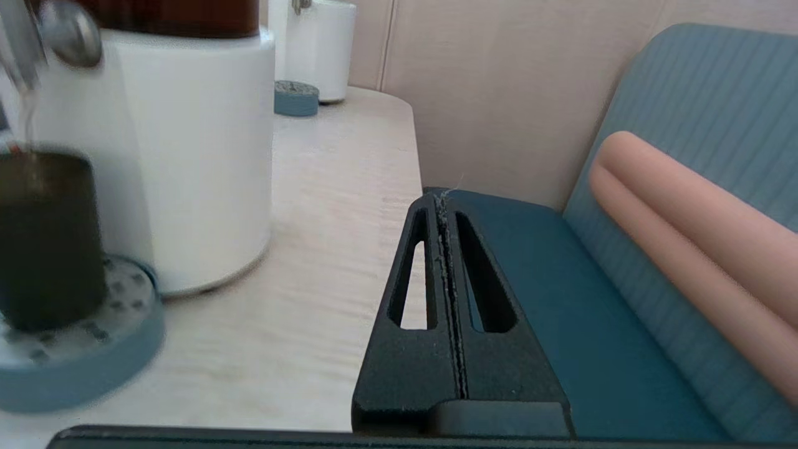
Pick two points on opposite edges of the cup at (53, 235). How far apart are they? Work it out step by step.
Real size ≈ 12.4 cm
Edges: (53, 152), (53, 328)
Apparent size = 328 − 152 = 176 px
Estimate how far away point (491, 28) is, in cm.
123.3
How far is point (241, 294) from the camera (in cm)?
41.0
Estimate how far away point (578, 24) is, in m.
1.22
